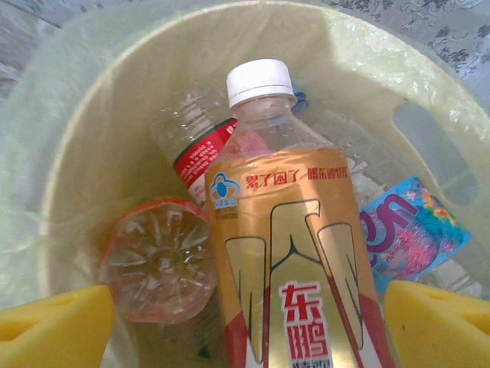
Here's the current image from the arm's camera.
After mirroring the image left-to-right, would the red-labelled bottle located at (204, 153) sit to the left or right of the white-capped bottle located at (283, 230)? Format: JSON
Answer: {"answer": "right"}
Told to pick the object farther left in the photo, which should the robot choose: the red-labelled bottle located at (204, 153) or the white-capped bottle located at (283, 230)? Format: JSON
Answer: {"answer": "the red-labelled bottle"}
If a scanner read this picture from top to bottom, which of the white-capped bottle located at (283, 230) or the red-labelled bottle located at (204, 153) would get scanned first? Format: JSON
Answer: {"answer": "the red-labelled bottle"}
